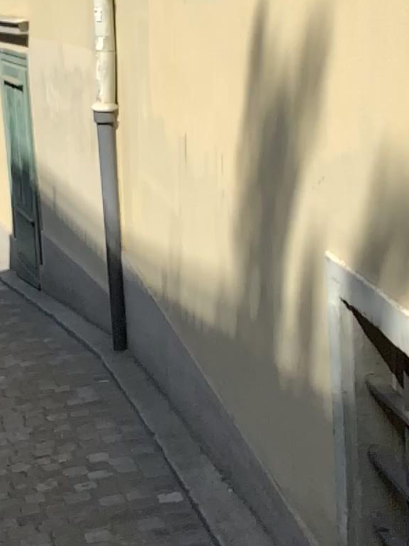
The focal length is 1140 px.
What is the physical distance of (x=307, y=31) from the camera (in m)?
2.81

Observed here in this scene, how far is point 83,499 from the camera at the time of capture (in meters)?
4.19

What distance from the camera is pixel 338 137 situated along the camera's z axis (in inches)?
104

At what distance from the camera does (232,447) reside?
13.8ft

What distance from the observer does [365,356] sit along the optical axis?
2716 millimetres

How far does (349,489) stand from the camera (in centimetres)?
292

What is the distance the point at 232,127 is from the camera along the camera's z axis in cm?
359

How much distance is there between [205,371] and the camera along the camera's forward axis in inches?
172

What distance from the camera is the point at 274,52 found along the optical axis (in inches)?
122
